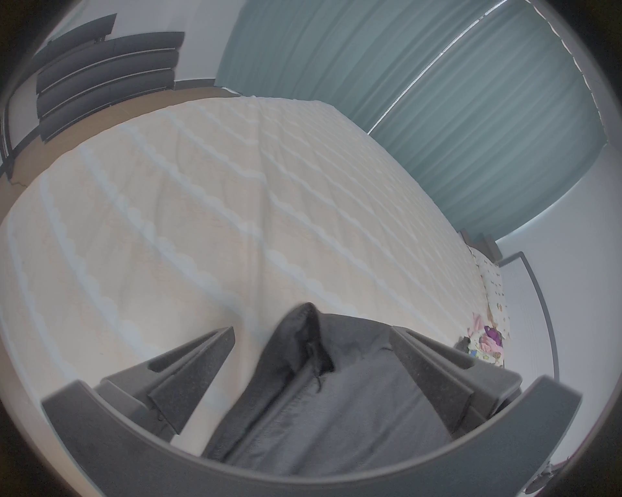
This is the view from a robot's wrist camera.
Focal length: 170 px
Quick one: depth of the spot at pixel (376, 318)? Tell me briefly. 218 mm from the camera.
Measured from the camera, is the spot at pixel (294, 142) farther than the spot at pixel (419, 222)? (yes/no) no
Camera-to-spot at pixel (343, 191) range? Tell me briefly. About 337 mm from the camera.
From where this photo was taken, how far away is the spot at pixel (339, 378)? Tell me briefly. Approximately 147 mm.
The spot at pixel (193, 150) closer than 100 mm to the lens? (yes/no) no
